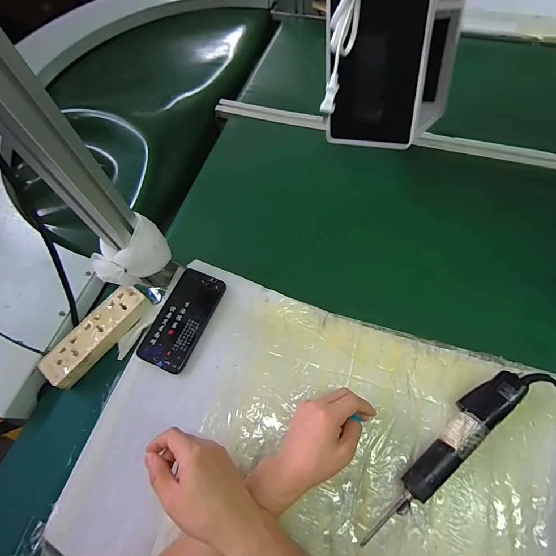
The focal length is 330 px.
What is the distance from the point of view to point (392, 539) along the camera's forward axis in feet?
1.257

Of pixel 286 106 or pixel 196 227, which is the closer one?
pixel 196 227

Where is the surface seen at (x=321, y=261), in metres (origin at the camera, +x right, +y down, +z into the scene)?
(0.111, -0.042, 0.838)

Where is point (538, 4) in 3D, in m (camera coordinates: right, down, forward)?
(0.685, -0.719, 0.855)

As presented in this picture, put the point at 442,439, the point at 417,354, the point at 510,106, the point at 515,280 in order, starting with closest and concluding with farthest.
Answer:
the point at 442,439
the point at 417,354
the point at 515,280
the point at 510,106

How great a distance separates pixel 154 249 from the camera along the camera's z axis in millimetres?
458

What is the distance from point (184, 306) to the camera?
1.672 feet

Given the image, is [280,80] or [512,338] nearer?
[512,338]

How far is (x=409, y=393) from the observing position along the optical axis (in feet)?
1.480

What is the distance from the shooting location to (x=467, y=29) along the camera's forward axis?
840mm

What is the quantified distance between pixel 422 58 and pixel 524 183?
35.1 centimetres

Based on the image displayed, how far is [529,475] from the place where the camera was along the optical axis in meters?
0.402

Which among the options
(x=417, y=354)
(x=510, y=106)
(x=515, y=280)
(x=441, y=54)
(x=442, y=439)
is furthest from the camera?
(x=510, y=106)

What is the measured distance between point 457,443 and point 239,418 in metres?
0.273

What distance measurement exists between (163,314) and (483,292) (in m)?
0.620

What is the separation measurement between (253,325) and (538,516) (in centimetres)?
41.8

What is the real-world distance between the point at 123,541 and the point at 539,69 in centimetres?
138.9

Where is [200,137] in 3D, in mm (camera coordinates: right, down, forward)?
(-174, -314, 728)

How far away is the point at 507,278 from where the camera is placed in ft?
2.089

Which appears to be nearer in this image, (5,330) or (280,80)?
(5,330)

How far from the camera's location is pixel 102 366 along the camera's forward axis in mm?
503

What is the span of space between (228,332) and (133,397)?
159 mm

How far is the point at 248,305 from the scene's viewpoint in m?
0.516
